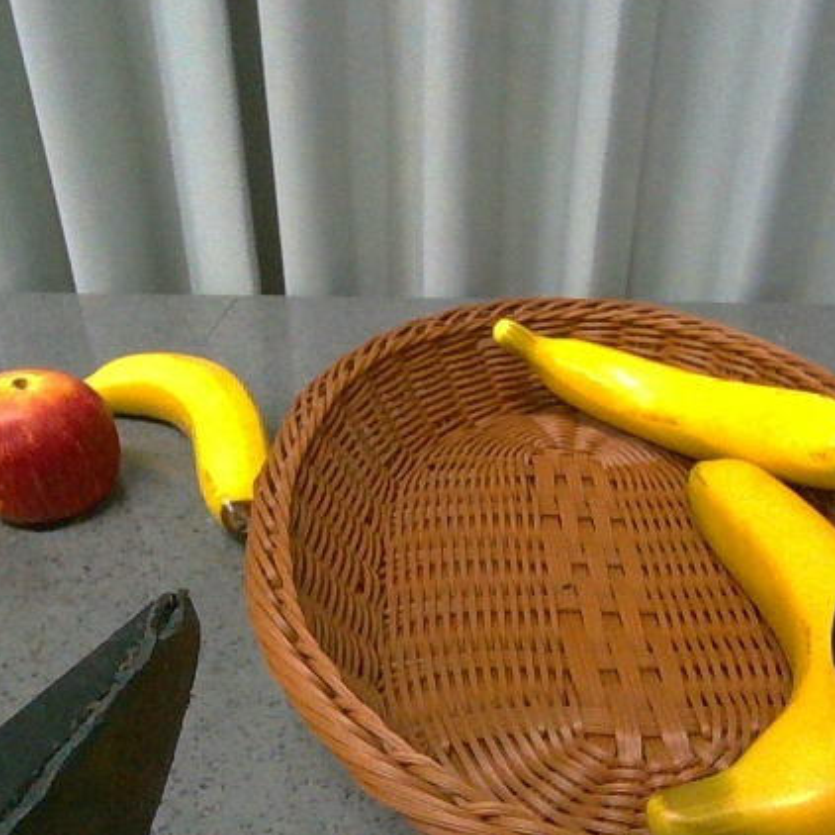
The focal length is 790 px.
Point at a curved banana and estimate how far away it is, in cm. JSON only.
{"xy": [804, 796], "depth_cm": 20.0}
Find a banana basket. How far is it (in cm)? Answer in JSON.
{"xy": [499, 618], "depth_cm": 30.5}
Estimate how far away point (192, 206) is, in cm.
63.6
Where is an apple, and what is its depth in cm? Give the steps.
Pixel: (34, 440)
Endpoints: (11, 370), (61, 519)
Apparent size = √((61 - 11)² + (519 - 370)²) = 157 px
Actual size ≈ 7.3 cm
Distance = focal length × actual size / apparent size = 790 × 7.3 / 157 = 36.7 cm
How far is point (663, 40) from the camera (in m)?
0.577
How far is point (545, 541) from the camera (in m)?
0.345
